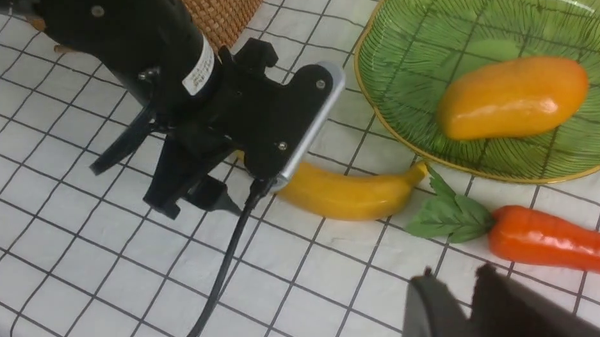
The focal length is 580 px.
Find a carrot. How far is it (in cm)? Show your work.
Position in the image: (557, 248)
Edges: (513, 261), (532, 209)
Apparent span = √((532 − 513)² + (261 − 209)²) = 55 px
Actual span ≈ 4.0 cm
Depth = focal length × actual span ÷ apparent span = 580 × 4.0 ÷ 55 = 42.2 cm
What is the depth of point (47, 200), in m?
0.542
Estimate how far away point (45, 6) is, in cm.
27.7
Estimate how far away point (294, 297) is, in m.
0.458
